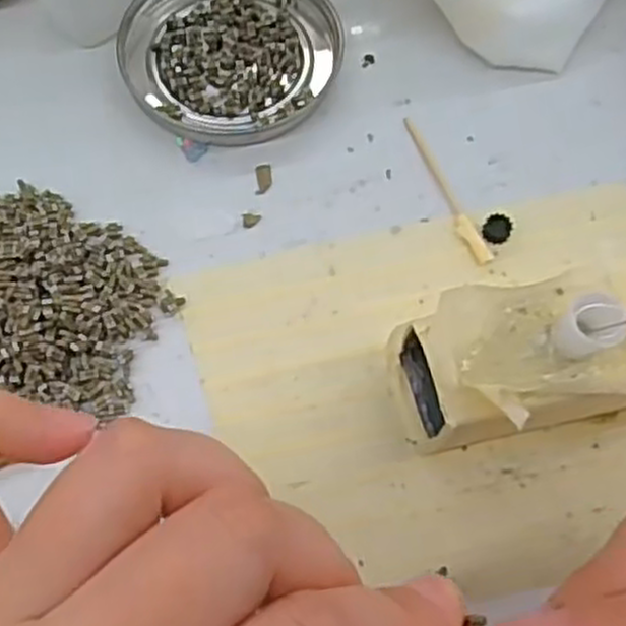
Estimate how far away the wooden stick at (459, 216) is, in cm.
26.5
